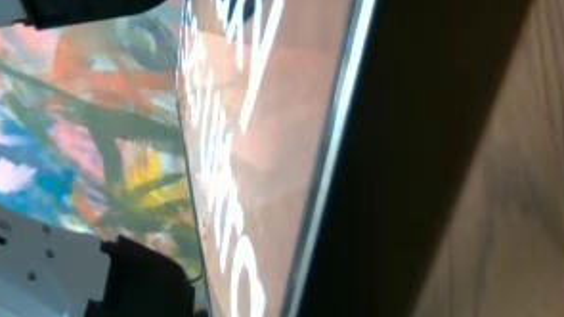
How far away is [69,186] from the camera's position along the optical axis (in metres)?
1.277

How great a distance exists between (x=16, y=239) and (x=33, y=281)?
26mm

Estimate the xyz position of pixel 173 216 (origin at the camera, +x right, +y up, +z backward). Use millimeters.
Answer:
(-237, -126, -1323)

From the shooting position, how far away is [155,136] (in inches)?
44.41

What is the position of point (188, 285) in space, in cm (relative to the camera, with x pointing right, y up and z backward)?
(-6.1, -8.2, -39.7)

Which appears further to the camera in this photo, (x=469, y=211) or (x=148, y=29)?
(x=148, y=29)

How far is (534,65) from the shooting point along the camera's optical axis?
1.131 feet

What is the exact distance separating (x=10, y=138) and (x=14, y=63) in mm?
214

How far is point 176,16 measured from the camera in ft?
2.964

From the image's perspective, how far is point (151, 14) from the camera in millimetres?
909

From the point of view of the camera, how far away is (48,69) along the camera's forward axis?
101.6 cm

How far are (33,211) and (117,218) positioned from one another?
0.656 feet

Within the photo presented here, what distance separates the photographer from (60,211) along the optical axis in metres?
1.352

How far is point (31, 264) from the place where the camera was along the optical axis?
13.25 inches

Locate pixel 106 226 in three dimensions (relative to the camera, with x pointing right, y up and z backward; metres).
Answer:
(-0.402, -0.155, -1.383)

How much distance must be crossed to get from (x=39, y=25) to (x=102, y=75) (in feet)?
2.754

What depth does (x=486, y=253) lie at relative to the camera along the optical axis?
32.7 cm

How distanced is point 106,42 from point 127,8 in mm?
788

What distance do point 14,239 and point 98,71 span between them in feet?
2.356
